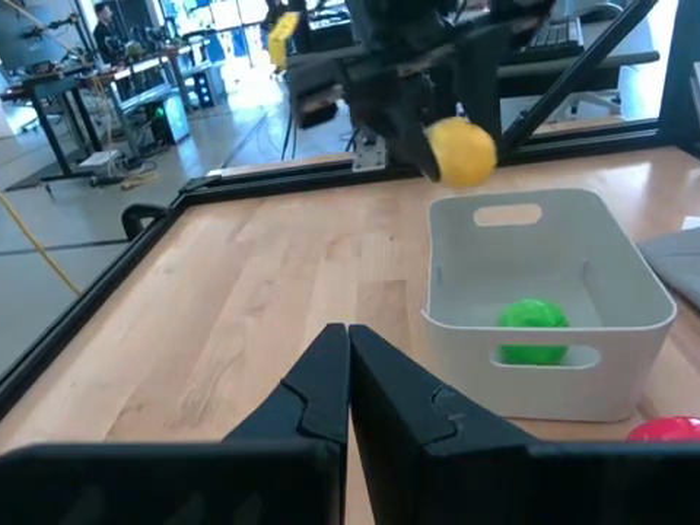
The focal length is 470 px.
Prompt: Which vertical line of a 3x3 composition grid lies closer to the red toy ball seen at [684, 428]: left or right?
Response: right

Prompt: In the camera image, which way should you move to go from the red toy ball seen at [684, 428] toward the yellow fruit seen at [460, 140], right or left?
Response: left

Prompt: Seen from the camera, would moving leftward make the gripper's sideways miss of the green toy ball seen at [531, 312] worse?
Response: yes

